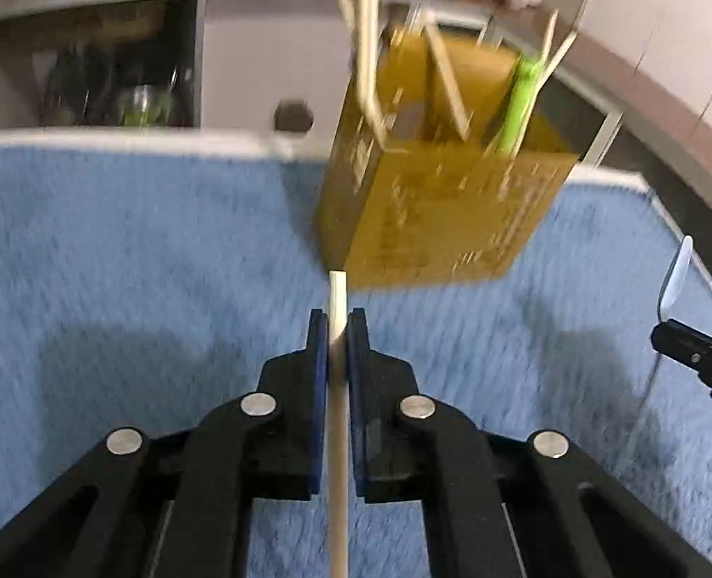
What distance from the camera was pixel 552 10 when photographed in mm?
1408

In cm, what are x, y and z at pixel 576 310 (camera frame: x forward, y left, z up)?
(35.4, -19.9, -2.6)

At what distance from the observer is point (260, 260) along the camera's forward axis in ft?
1.009

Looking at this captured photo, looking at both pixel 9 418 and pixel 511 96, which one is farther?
pixel 511 96

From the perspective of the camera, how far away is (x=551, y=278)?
14.68 inches

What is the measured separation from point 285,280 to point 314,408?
22.8 centimetres

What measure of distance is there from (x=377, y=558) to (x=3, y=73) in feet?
4.271

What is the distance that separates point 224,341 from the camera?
0.859 feet

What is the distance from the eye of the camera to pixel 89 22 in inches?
27.77

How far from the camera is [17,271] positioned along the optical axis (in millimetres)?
240

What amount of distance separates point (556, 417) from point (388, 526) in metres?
0.148

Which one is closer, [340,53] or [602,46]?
[340,53]

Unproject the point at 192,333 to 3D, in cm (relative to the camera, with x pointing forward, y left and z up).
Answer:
(25.9, 10.3, -3.0)

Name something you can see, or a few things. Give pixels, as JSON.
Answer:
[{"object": "wooden chopstick", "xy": [338, 469]}]

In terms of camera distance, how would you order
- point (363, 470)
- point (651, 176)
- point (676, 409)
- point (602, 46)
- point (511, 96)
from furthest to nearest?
point (602, 46) → point (651, 176) → point (676, 409) → point (511, 96) → point (363, 470)

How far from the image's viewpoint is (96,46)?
0.765m

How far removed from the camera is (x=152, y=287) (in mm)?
270

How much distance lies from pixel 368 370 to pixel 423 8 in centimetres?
121.1
